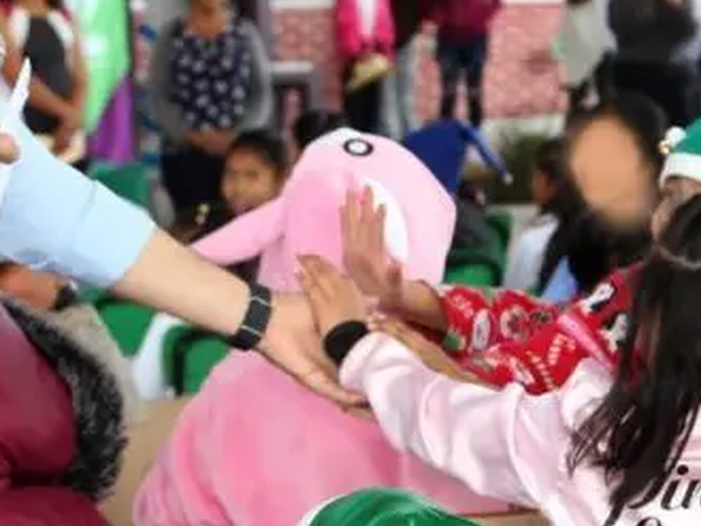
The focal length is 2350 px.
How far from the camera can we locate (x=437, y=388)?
273cm

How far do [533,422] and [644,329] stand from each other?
185 millimetres

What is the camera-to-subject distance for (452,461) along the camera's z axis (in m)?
2.73

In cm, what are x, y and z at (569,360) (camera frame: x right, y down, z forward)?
(28, 13, 301)

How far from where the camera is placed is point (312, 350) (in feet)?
8.98

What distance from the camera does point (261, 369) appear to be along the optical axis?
3.15m

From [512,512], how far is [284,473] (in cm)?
31

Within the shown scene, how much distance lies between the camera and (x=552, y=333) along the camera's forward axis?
3.06 m

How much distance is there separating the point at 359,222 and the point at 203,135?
6.02 meters

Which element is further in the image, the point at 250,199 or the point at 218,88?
the point at 218,88

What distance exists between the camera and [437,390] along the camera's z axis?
2.73 m

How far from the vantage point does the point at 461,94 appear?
53.7 feet

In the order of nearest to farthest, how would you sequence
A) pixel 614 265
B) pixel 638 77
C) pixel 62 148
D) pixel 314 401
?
pixel 314 401
pixel 614 265
pixel 62 148
pixel 638 77

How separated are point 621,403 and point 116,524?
1.35 meters

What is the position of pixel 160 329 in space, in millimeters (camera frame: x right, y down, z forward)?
(-432, 150, 5339)

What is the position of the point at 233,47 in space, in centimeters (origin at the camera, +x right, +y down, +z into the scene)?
(-47, -87, 946)

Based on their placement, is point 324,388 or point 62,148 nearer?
point 324,388

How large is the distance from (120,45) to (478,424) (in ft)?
24.1

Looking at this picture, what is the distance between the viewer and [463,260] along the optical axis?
6.20 meters

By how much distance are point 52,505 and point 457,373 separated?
0.57 metres

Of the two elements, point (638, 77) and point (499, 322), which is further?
point (638, 77)

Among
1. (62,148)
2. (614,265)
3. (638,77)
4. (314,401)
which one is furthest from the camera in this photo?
(638,77)

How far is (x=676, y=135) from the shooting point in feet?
12.9
